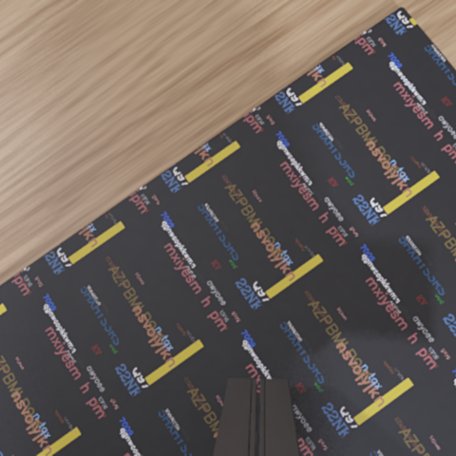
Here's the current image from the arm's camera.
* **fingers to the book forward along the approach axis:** 29 mm
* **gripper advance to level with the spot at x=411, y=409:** 6 mm
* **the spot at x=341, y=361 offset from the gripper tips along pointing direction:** 15 mm
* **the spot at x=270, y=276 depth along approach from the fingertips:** 30 mm
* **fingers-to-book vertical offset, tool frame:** up by 22 mm
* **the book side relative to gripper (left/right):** right
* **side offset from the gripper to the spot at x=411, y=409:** right by 51 mm
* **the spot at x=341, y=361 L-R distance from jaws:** right by 28 mm
